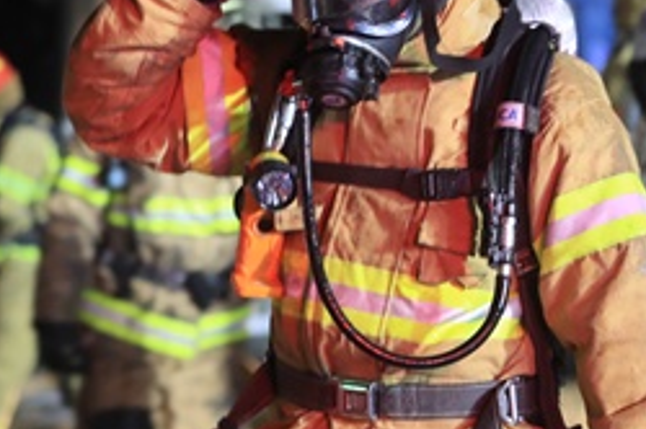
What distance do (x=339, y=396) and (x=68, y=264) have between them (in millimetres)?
3221

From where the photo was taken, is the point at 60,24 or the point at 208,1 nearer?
the point at 208,1

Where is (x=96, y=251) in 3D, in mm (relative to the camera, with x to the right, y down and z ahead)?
(-647, 107, 6596)

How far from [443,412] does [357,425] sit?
0.13 meters

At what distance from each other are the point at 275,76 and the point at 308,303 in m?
0.43

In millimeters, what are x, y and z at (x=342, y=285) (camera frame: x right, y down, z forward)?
(30, 110, 3576)

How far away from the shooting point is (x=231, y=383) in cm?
645

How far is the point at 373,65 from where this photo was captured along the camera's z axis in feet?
11.3

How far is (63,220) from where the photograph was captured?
6709 millimetres

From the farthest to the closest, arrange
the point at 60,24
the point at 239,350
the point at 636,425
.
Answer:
1. the point at 60,24
2. the point at 239,350
3. the point at 636,425

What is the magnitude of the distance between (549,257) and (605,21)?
1748 cm

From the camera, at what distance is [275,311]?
12.3 feet

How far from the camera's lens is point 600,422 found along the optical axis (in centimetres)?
343

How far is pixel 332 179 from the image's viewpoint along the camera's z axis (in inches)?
142

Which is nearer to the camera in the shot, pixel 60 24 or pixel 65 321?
pixel 65 321

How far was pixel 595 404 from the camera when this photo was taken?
11.3 ft

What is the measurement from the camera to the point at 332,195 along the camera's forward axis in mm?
3604

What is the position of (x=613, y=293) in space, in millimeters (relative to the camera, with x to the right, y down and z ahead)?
(433, 117, 3425)

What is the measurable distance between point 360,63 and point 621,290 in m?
0.52

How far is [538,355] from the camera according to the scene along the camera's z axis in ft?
11.7

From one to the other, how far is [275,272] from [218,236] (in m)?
2.76

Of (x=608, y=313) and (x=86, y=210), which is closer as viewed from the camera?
(x=608, y=313)

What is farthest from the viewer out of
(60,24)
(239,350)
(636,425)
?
(60,24)
